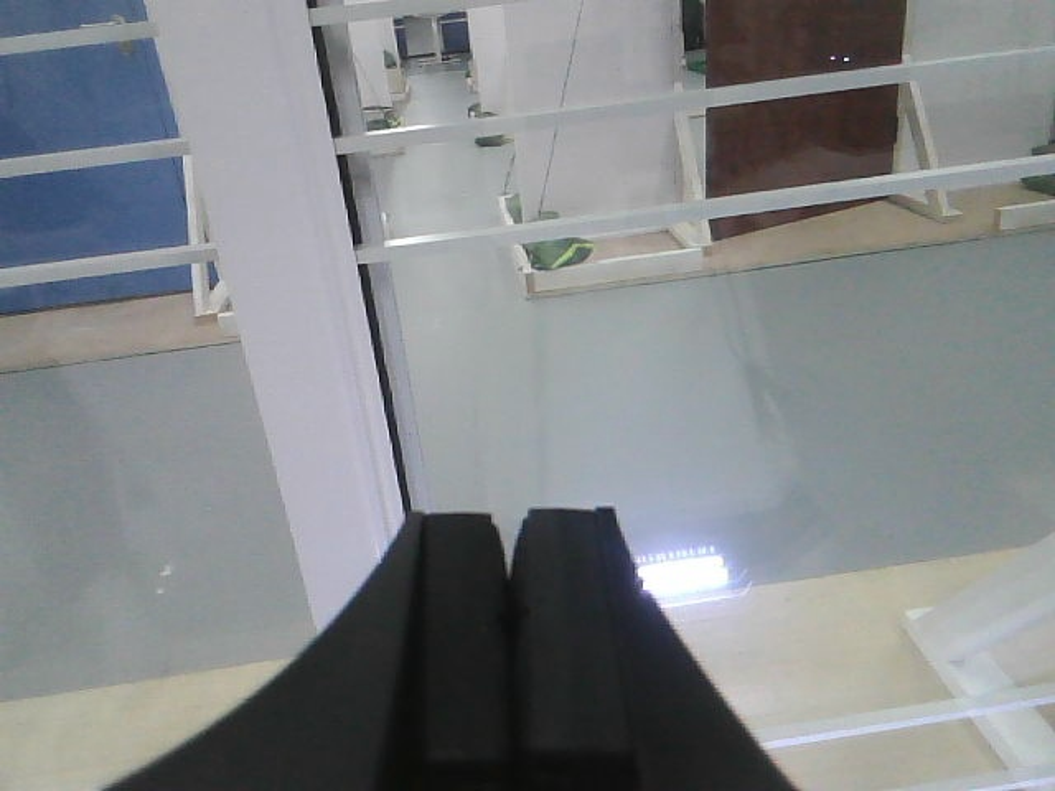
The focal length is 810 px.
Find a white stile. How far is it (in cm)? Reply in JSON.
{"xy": [272, 299], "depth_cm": 49.6}
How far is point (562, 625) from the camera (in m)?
0.09
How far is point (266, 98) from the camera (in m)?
0.45
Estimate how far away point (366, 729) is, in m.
0.07
